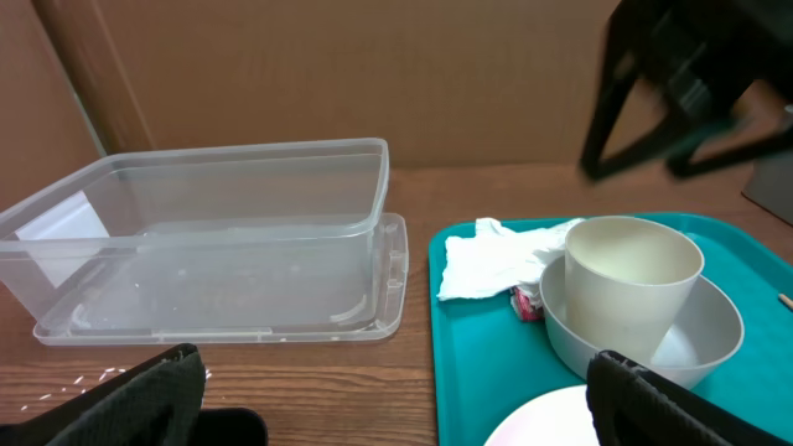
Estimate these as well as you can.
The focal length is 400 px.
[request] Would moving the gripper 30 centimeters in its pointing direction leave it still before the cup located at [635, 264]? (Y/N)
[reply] N.
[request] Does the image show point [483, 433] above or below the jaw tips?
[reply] Below.
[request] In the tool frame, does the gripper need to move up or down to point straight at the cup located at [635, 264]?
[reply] down
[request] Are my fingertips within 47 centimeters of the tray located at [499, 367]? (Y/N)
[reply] Y.
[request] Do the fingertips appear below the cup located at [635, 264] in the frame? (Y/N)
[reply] Y.
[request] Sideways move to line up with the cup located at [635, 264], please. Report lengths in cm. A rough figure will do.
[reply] right: 16
